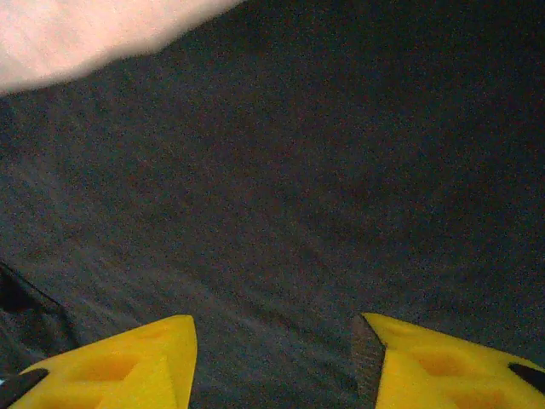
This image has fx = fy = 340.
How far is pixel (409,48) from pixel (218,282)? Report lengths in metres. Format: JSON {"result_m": 0.138}
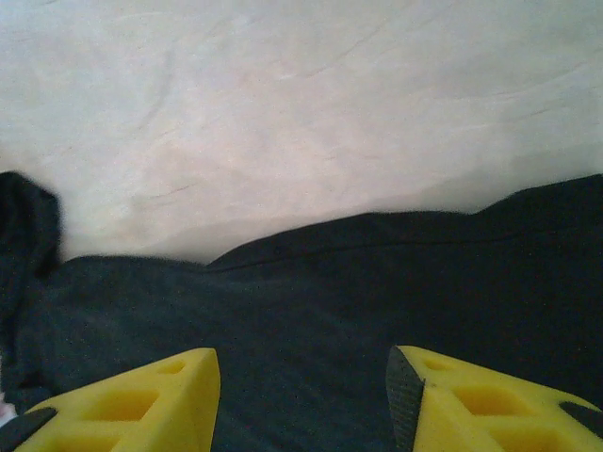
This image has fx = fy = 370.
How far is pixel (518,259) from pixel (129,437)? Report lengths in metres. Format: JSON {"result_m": 0.145}
